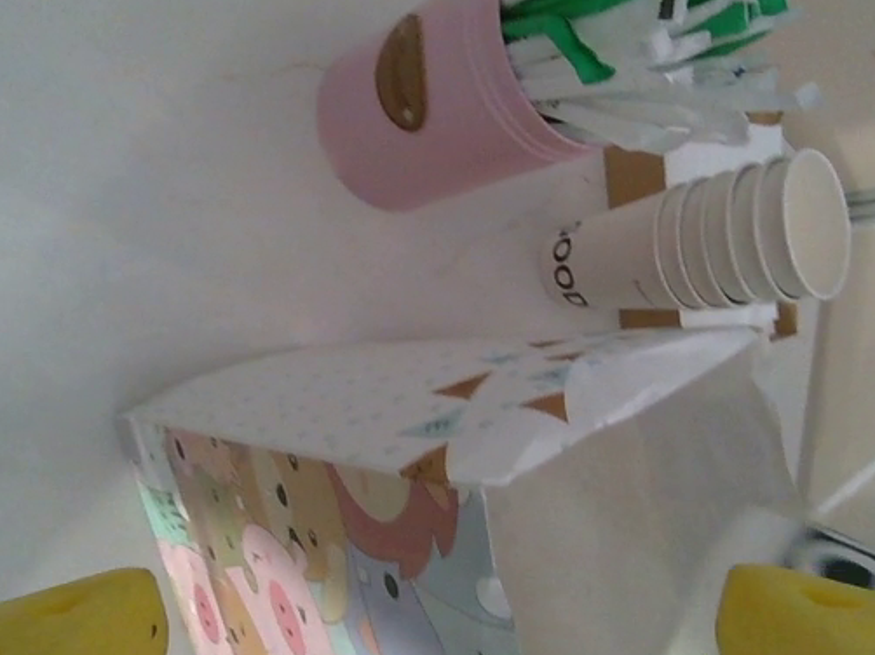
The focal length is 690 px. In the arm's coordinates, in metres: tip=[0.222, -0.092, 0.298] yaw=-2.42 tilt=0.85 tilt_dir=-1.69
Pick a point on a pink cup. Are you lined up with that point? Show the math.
Pink cup: at (426, 119)
Where the gripper would land, going straight down: (40, 462)
Offset right in the image ≈ 0.150 m
Offset up in the image ≈ 0.165 m
Image right, in the arm's axes = (cos(yaw), sin(yaw)) = (cos(-2.42), sin(-2.42)) = (-0.751, -0.661)
Image up, in the arm's axes = (-sin(yaw), cos(yaw)) = (0.661, -0.751)
Move = offset right × image right + offset up × image up = 0.150 × (-0.751, -0.661) + 0.165 × (0.661, -0.751) = (-0.004, -0.223) m
Goal = tip + move = (0.222, -0.092) + (-0.004, -0.223) = (0.218, -0.315) m
Length of the move = √((-0.004)² + (-0.223)²) = 0.223 m
Lined up (within 0.02 m)? 0.223 ≥ 0.02, so no
